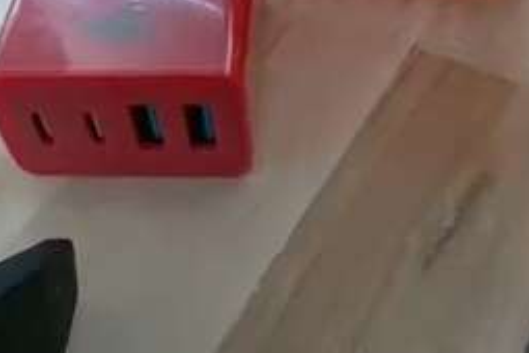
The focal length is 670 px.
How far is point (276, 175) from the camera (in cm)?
11.3
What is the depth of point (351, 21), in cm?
13.7
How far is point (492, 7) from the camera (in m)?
0.136
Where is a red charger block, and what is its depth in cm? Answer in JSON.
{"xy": [127, 36], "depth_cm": 10.8}
